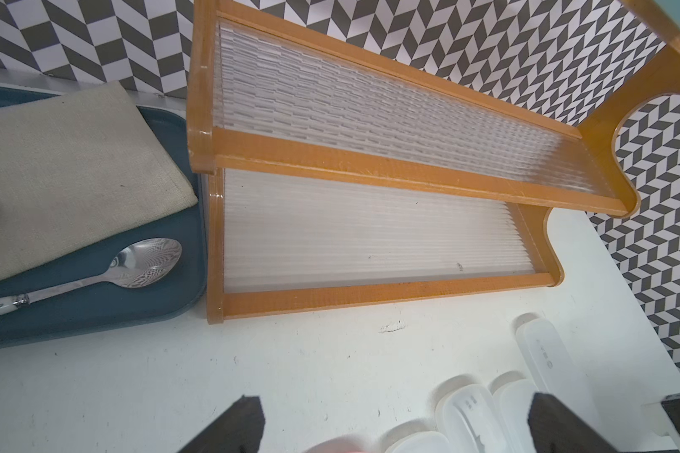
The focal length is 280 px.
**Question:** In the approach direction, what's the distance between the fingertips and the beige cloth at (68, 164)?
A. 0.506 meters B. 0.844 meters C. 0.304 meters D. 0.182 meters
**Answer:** D.

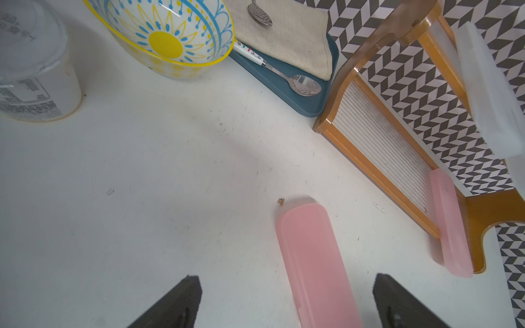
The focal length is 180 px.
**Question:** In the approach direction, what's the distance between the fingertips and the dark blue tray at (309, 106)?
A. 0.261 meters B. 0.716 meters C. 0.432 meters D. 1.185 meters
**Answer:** A.

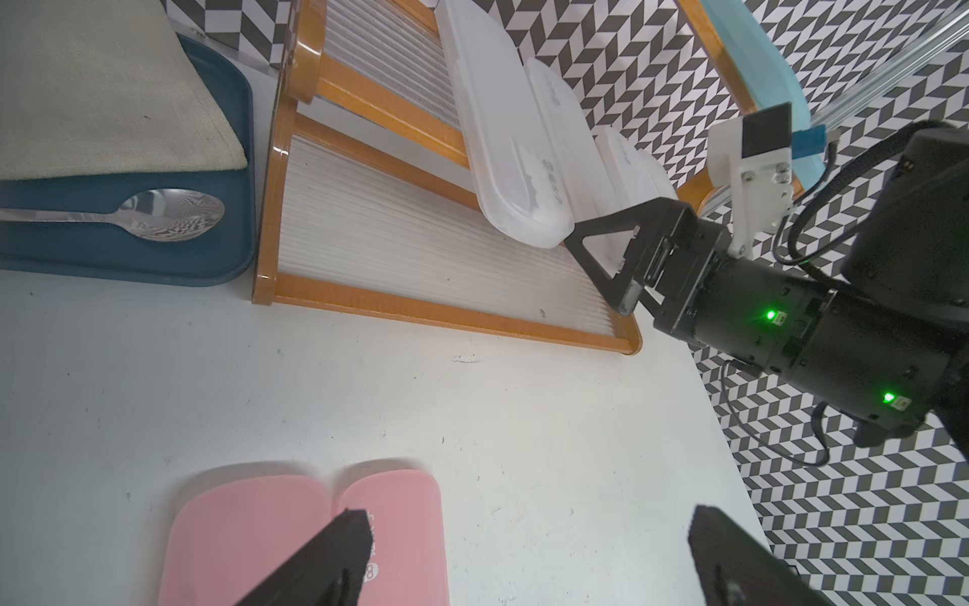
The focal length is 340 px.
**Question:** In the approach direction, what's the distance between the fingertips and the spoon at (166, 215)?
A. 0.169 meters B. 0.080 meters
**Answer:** A.

